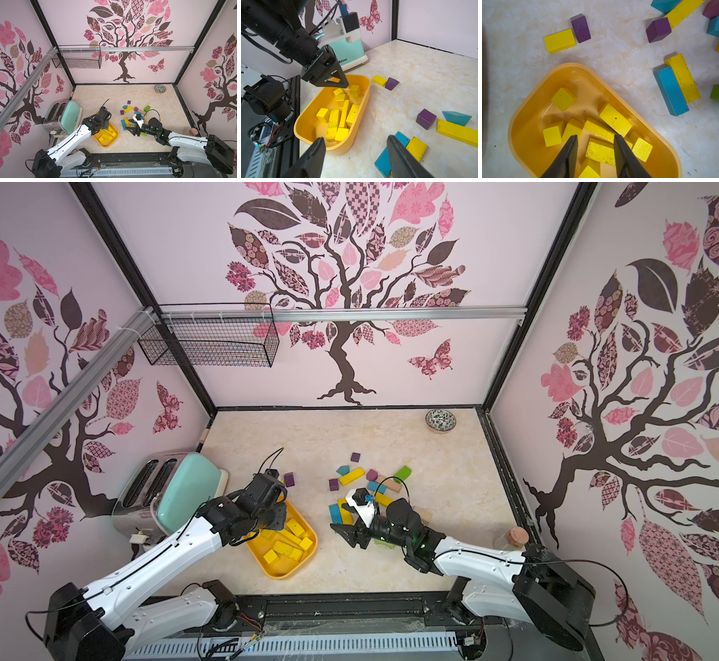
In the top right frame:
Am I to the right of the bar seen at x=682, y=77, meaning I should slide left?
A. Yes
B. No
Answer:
B
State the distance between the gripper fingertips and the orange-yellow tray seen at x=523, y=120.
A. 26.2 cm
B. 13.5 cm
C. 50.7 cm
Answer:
B
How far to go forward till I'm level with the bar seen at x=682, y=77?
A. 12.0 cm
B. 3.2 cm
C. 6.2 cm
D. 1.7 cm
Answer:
A
